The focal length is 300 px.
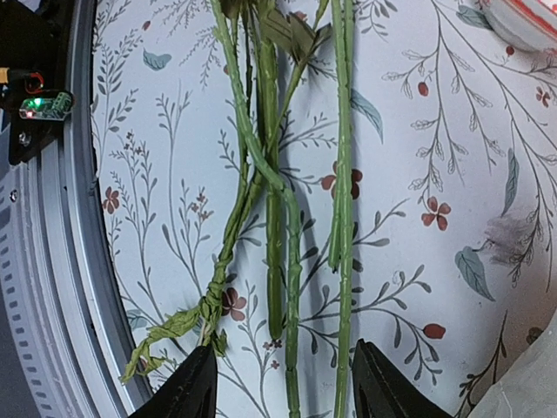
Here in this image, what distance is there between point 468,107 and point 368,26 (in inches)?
2.71

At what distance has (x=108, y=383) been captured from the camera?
14.3cm

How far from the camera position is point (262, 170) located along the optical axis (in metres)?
0.13

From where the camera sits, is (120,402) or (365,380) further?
(120,402)

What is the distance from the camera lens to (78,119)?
0.17m

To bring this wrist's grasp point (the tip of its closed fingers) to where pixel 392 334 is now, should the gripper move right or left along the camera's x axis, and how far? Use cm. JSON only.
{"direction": "right", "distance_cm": 4.9}

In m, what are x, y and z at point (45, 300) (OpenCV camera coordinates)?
(-0.166, 0.066, 0.158)

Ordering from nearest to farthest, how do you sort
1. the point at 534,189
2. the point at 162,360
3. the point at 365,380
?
the point at 365,380 < the point at 534,189 < the point at 162,360

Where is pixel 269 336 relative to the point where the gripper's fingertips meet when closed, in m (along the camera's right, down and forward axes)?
(-0.006, 0.007, 0.036)

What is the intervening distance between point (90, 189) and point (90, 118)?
0.05 m

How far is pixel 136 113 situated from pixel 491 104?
199mm

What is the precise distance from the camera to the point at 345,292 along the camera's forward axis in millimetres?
124

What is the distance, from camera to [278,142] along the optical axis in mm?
138

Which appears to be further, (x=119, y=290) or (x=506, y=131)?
(x=119, y=290)

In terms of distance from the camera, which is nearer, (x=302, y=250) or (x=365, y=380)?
(x=365, y=380)

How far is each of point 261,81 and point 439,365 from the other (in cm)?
16.1

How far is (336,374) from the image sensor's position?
0.398 ft

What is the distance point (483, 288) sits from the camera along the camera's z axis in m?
0.11

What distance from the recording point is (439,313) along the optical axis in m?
0.12

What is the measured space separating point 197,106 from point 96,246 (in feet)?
0.34

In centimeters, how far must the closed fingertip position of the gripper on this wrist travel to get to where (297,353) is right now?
3.6

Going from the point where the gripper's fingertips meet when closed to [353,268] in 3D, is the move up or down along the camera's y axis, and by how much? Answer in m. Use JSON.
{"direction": "up", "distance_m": 0.026}

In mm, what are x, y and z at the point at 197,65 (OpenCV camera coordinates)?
(-48, -81, 153)

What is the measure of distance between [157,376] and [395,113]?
0.610 feet

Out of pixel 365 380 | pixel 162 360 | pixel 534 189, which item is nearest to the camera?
pixel 365 380

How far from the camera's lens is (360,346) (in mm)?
88

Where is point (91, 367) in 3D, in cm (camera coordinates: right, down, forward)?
(-12.2, 10.3, 14.6)
